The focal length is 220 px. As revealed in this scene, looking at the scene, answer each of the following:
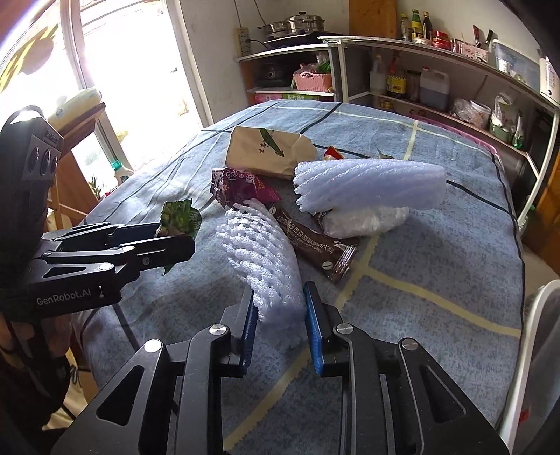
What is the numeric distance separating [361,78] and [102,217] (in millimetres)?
1261

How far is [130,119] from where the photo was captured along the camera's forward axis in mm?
2062

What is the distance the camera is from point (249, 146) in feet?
0.70

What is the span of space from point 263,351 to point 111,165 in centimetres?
136.7

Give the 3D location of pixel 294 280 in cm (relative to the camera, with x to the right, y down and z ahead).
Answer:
(0.9, 2.4, 11.2)

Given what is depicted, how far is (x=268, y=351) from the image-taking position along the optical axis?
0.12 m

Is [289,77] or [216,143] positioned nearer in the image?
[216,143]

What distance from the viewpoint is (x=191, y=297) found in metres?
0.15

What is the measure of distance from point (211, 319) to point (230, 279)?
0.04 m

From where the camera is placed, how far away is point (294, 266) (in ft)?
0.39

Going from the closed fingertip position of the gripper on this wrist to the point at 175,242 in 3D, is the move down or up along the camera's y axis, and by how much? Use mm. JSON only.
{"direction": "up", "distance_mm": 32}

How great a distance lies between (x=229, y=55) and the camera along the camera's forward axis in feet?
3.25

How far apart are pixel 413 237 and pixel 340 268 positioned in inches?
2.81

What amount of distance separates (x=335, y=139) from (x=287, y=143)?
0.377 feet

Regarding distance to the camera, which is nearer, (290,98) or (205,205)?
(205,205)

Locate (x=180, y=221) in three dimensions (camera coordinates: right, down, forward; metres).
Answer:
(-0.076, -0.011, 0.154)

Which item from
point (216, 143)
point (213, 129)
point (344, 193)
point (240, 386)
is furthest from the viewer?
point (213, 129)

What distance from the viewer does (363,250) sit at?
15.5cm

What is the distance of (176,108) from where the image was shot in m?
2.53

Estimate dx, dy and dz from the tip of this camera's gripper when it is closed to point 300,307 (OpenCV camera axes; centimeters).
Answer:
(0.9, -0.2, -2.9)

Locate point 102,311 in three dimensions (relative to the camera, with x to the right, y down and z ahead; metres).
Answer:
(-0.170, 0.073, 0.146)

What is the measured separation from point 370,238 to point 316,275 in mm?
53

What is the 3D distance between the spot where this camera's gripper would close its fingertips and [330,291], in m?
0.04

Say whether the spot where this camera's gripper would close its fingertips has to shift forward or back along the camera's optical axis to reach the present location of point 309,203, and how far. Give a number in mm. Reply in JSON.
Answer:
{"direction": "forward", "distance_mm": 29}

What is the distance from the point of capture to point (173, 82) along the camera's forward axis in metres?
2.11

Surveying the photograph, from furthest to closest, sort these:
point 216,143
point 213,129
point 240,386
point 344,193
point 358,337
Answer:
1. point 213,129
2. point 216,143
3. point 344,193
4. point 240,386
5. point 358,337

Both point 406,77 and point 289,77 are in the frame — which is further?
point 289,77
